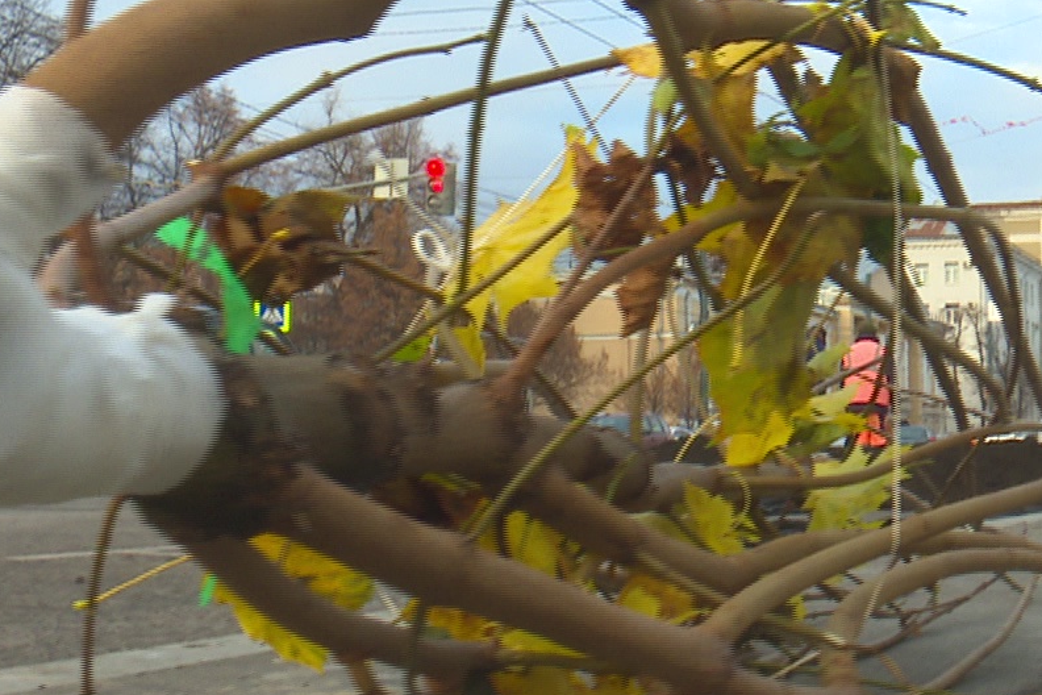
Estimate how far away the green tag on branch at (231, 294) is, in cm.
217.4
